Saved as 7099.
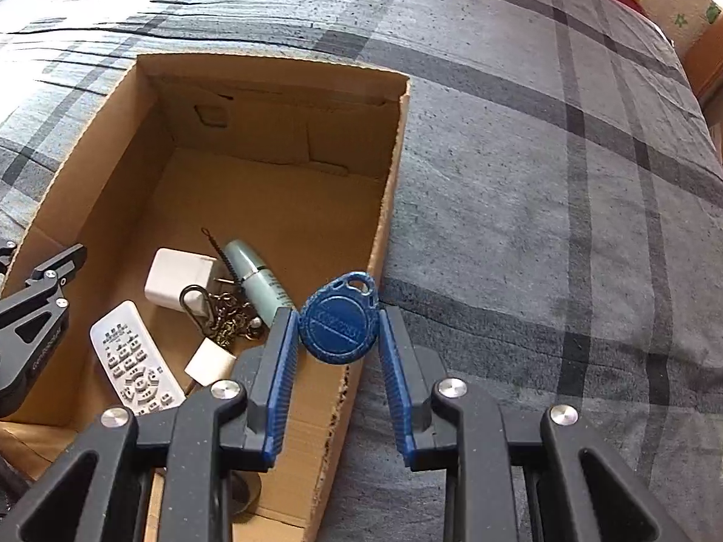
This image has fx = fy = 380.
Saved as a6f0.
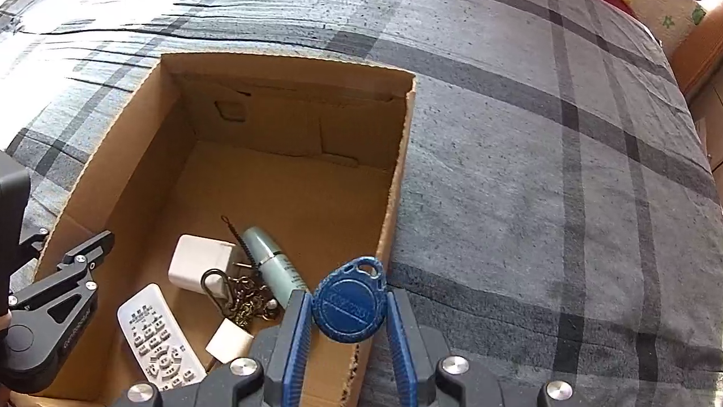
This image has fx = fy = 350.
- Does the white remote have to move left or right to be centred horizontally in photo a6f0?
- right
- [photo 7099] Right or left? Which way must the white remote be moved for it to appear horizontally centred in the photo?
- right
